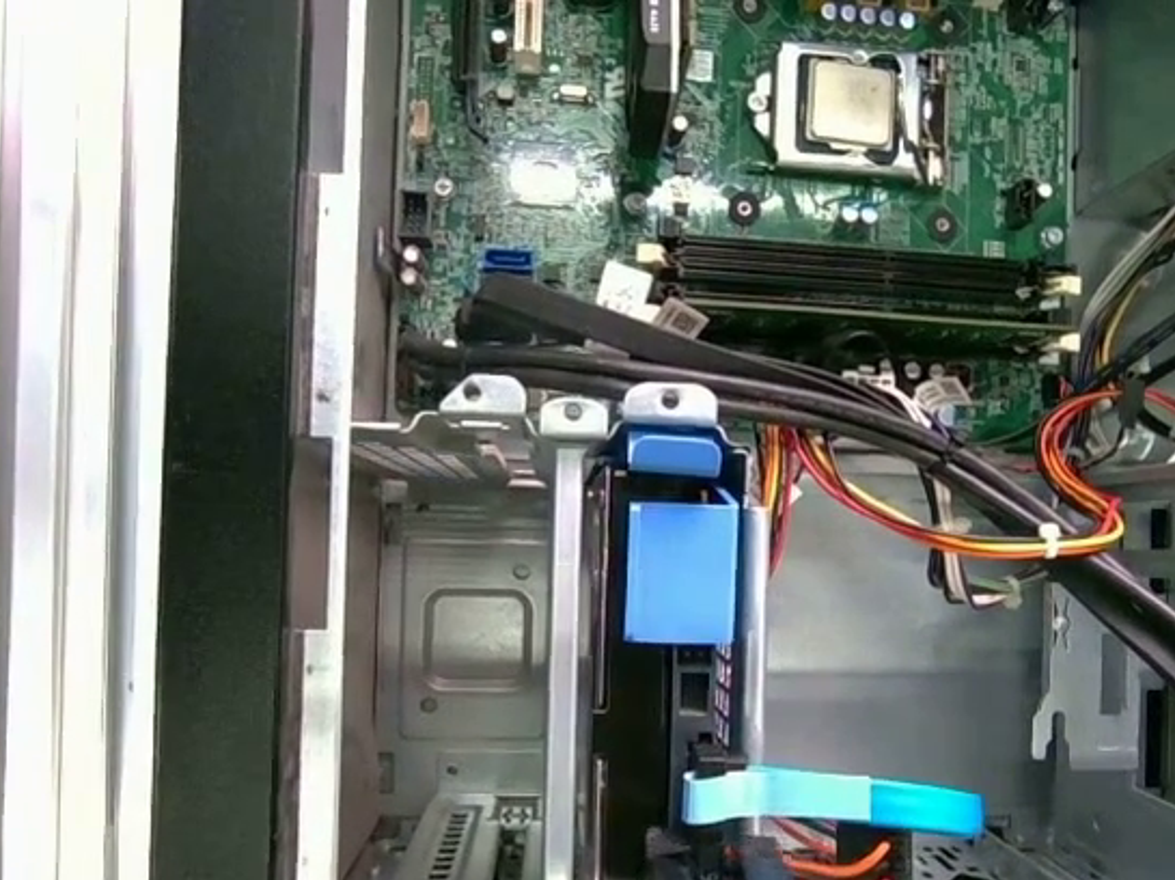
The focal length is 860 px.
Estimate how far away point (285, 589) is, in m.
0.14
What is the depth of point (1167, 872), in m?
0.26
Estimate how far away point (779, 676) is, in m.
0.32
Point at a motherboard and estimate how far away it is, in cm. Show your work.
Location: (837, 177)
Endpoints: (395, 218), (1066, 218)
Span in pixels = 1066 - 395 = 671 px
True span: about 24.6 cm
Distance = focal length * true span / span in pixels = 860 * 24.6 / 671 = 31.5 cm
